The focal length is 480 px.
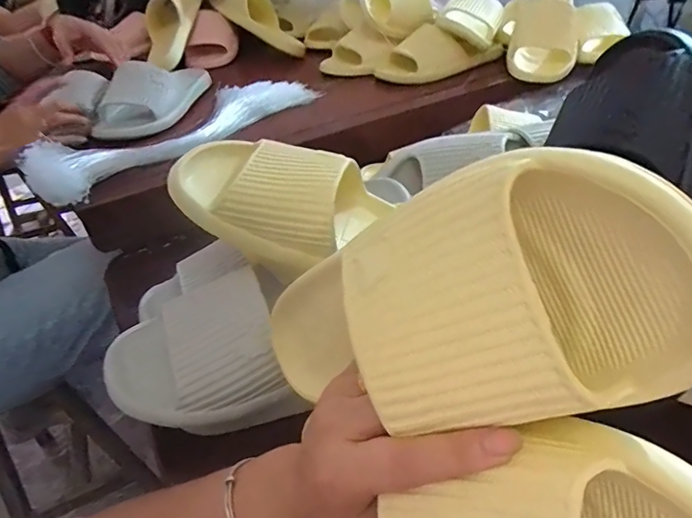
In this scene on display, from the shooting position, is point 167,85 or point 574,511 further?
point 167,85

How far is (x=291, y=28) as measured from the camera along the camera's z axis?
3.422ft

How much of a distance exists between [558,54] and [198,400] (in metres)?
0.733

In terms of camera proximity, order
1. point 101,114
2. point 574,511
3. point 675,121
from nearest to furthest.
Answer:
point 574,511, point 675,121, point 101,114

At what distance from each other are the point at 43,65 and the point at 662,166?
1.005 metres

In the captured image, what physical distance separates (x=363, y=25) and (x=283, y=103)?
217mm

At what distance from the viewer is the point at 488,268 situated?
0.559ft

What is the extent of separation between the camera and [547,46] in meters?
0.758

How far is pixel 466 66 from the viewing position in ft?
2.562

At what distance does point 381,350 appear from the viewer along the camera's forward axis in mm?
184

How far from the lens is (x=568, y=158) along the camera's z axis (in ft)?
0.540

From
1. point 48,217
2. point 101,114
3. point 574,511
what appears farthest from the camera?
point 48,217

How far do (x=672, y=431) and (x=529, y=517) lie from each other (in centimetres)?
43.8

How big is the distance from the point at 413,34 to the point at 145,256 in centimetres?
54.4

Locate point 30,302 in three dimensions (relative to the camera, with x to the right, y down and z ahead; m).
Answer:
(-0.461, 0.064, 0.698)

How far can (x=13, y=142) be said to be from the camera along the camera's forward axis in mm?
633

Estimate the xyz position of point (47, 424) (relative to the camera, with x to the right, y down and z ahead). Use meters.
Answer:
(-0.617, 0.341, 0.986)

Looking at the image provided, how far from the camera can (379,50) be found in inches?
31.85

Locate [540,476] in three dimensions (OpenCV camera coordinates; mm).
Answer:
(68, 76, 168)

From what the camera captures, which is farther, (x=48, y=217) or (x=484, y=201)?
(x=48, y=217)

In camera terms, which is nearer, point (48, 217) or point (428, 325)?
point (428, 325)

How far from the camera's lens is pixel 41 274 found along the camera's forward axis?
72.1cm

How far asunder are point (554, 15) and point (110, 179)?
69.0cm
